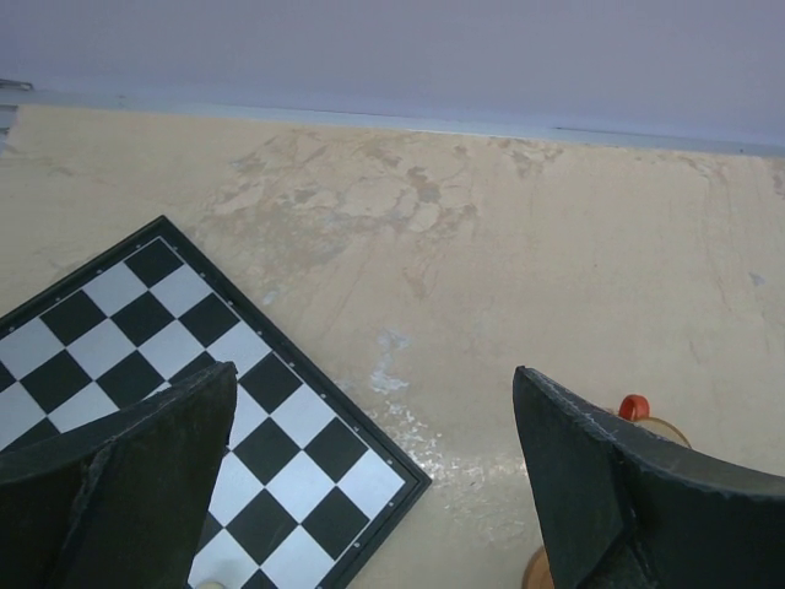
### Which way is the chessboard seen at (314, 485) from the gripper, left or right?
Left.

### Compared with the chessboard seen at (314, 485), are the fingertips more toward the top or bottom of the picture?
Top.

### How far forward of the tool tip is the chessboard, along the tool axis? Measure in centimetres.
4.7 centimeters.

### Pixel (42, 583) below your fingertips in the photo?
Yes.

